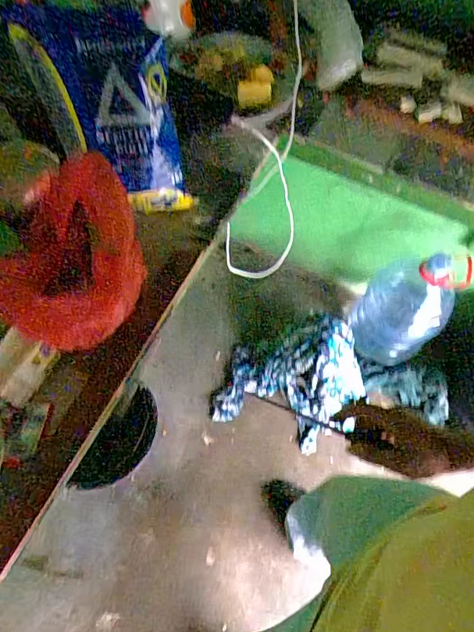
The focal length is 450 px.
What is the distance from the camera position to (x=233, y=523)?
1.244m

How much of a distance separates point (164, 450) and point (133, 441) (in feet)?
0.742

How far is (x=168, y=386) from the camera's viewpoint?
1.421 m

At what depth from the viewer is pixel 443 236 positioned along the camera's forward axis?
127.5 centimetres

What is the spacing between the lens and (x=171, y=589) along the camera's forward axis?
3.818 ft

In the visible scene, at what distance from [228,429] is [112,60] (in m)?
1.069

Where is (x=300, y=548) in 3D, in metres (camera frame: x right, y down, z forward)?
(0.164, 0.605, 1.127)

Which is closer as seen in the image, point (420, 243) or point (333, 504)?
point (333, 504)

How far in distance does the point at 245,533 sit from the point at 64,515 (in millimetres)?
503

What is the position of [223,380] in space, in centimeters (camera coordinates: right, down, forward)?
(-4.3, 21.1, 145.6)

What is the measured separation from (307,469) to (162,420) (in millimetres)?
457

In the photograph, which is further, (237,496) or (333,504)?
(237,496)

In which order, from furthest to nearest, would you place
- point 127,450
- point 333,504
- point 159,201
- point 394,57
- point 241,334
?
point 241,334
point 127,450
point 333,504
point 394,57
point 159,201

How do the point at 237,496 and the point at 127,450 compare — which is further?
the point at 237,496

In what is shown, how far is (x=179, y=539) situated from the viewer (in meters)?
1.213

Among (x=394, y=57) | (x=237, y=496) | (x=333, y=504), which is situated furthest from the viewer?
(x=237, y=496)

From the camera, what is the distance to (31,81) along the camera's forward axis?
51.5cm

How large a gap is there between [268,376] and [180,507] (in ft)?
1.520

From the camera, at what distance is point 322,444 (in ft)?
4.368

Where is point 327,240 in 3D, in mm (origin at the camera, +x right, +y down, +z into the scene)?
(286, -235, 1430)

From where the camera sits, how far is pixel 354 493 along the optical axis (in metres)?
0.909

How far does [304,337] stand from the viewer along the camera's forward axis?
129.4 centimetres
